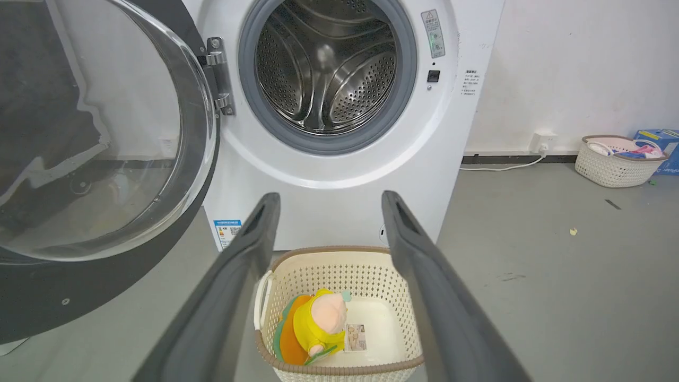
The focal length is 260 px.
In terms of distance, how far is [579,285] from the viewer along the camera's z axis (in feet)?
2.161

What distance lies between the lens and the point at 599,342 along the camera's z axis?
531mm

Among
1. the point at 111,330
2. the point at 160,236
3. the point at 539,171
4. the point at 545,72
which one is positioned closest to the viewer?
the point at 160,236

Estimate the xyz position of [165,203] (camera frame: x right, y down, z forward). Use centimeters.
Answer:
(-23.1, 2.7, 34.9)

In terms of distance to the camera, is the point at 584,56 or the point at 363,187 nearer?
the point at 363,187

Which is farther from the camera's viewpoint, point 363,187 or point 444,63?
point 363,187

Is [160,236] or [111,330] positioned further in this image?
[111,330]

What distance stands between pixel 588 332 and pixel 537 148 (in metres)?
0.865

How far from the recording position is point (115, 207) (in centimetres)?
31.2

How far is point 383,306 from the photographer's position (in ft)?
1.977

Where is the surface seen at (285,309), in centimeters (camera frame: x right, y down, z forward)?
(-10.3, 25.7, 52.7)

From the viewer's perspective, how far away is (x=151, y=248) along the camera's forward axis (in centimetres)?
38.6

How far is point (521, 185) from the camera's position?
107.1 centimetres

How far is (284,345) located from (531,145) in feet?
4.378

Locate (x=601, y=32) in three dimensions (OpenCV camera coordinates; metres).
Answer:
(1.040, -0.592, 0.931)

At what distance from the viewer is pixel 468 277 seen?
2.254 feet

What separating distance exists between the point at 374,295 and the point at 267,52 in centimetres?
61.0

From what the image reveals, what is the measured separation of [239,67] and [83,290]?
41.9 centimetres

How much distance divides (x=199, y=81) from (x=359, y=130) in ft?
1.115

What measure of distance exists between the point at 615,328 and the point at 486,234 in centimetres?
36.4

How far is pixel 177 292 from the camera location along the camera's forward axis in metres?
0.646

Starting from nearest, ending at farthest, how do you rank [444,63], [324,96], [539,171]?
[444,63] → [324,96] → [539,171]

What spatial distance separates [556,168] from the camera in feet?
3.910
